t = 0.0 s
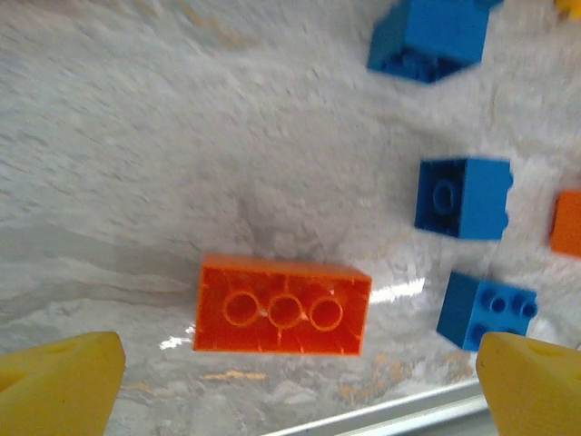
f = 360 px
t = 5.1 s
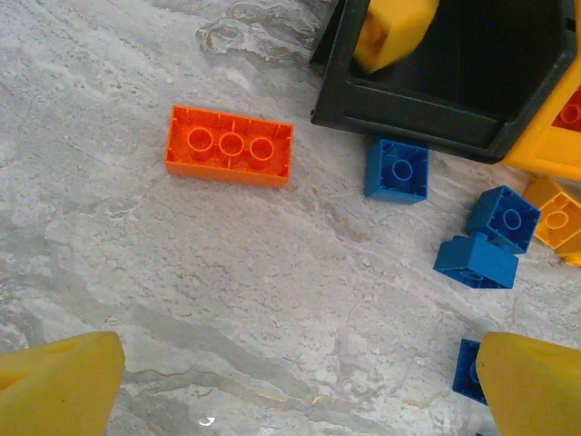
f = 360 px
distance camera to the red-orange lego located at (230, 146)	19.2 cm.
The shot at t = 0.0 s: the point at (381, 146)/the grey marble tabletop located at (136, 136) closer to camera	The grey marble tabletop located at (136, 136).
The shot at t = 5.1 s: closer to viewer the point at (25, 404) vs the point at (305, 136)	The point at (25, 404).
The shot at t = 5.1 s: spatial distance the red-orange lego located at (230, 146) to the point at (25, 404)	14.9 cm.
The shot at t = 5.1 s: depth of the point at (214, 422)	18.0 cm.
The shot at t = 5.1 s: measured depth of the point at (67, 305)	17.4 cm.
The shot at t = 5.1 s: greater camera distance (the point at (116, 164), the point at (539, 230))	The point at (539, 230).
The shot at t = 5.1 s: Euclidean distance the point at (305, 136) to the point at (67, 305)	15.8 cm.
